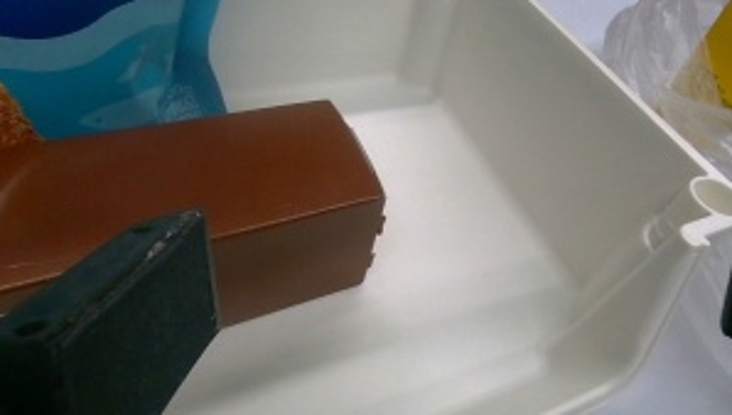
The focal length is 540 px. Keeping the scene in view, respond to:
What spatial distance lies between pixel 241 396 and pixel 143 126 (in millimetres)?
90

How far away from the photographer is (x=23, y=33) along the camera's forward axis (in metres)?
0.144

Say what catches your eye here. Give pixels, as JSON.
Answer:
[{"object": "brown box", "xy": [168, 200]}]

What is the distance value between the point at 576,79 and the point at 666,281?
90 mm

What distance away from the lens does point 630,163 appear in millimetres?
182

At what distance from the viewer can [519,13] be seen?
0.223 meters

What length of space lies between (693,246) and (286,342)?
13.2 centimetres

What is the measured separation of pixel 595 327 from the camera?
0.174 m

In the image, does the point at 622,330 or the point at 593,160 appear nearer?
the point at 622,330

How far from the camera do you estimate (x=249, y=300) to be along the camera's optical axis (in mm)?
180

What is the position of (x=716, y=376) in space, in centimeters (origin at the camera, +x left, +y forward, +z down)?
(-14.0, 20.1, 6.8)

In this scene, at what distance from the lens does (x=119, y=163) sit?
0.522 feet

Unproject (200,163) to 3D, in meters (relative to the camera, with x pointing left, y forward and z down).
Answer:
(0.049, 0.163, -0.013)

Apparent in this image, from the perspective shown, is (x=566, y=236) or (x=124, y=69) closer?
(x=124, y=69)

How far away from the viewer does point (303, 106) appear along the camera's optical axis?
0.607 feet

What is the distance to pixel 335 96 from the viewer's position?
0.925ft

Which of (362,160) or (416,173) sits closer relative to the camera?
(362,160)

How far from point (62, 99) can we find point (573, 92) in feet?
0.568
